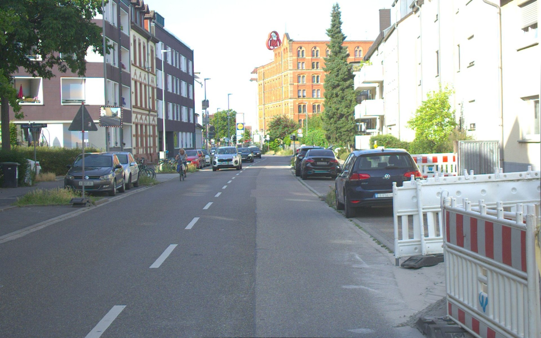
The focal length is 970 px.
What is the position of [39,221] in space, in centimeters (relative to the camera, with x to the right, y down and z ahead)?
(-495, 120, 2079)

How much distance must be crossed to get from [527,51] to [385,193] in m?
10.9

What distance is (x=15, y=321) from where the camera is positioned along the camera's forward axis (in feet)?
28.9

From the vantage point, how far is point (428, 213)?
12.4 m

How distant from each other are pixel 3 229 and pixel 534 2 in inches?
680

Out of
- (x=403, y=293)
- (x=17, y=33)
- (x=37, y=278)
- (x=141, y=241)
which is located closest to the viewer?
(x=403, y=293)

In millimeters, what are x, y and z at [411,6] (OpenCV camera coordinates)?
(9799, -10841, 66247)

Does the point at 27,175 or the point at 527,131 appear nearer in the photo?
the point at 527,131

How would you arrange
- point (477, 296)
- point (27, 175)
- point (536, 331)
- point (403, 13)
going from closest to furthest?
point (536, 331) → point (477, 296) → point (27, 175) → point (403, 13)

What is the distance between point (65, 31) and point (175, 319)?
37175 mm

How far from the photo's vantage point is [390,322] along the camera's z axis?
8.63 meters

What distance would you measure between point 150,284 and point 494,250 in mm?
5237

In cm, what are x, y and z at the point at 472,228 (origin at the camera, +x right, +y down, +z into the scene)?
(154, 47, 728)

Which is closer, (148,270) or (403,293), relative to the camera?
(403,293)

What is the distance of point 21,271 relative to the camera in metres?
12.4

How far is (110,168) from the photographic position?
32.2m

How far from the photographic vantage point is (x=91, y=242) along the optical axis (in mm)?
16061

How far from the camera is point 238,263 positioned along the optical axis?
42.0 ft

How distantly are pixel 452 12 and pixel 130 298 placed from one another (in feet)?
128

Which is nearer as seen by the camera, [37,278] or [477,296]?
[477,296]

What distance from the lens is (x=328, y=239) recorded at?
53.0ft

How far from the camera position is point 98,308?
30.8ft

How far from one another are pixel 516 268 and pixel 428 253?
624 centimetres
